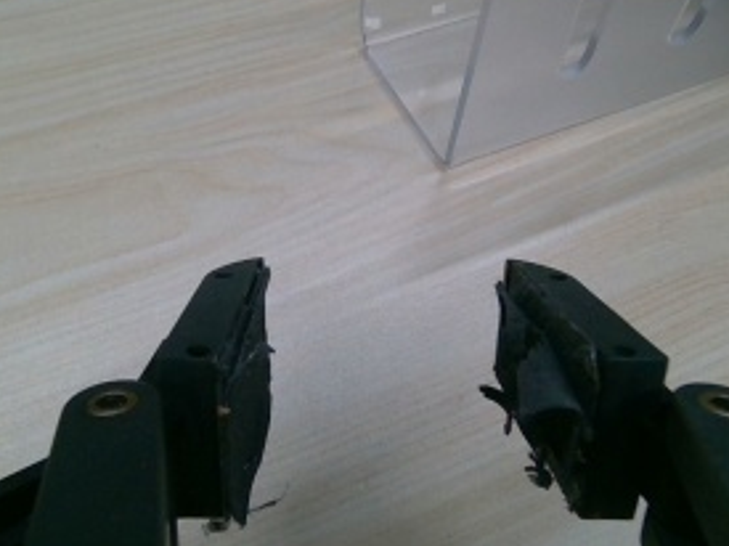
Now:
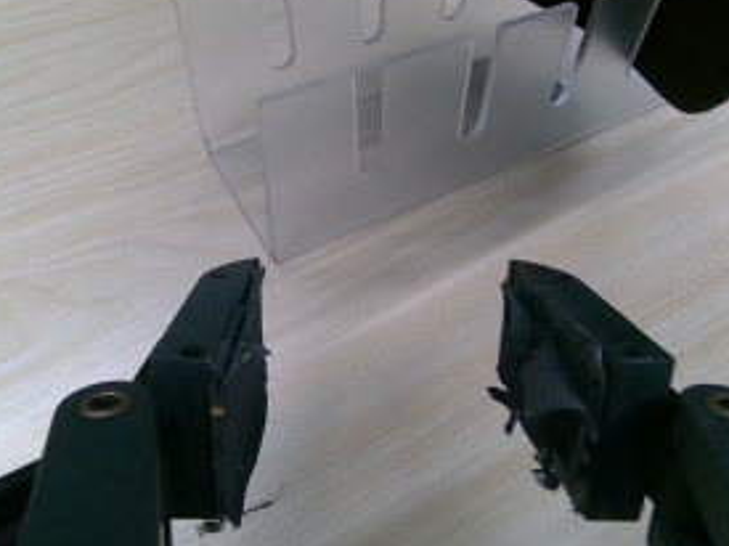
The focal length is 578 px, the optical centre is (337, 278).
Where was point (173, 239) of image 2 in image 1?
[331, 133]
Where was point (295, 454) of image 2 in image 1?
[473, 364]
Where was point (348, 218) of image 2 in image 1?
[528, 122]
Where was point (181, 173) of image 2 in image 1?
[335, 66]
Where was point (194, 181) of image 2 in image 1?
[349, 75]
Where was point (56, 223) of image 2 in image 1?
[207, 108]
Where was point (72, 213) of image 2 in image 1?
[223, 98]
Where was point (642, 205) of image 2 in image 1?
out of view
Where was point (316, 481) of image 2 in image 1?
hidden
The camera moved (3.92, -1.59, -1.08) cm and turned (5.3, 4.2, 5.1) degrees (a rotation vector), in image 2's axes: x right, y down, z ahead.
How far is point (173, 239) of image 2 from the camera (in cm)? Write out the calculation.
In image 1: (331, 133)
Lens distortion: small
Corrected for the turn = (331, 133) rotated by (-5.3, -4.2, -5.1) degrees = (279, 191)
Shift in x = 279 - 173 = 106 px
Pixels from centre = 279 - 337 = -58 px
Depth = (focal length * move right - pixels from centre * move ahead) / shift = (578 * 3.92 - (-58) * (-1.08)) / 106 = (2265.76 - 62.64) / 106 = 2203.12 / 106 = 20.8 cm
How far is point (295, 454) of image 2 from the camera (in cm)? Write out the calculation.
In image 1: (473, 364)
Lens distortion: small
Corrected for the turn = (473, 364) rotated by (-5.3, -4.2, -5.1) degrees = (440, 407)
Shift in x = 440 - 295 = 145 px
Pixels from centre = 440 - 337 = 103 px
Depth = (focal length * move right - pixels from centre * move ahead) / shift = (578 * 3.92 - 103 * (-1.08)) / 145 = (2265.76 - (-111.24)) / 145 = 2377 / 145 = 16.4 cm
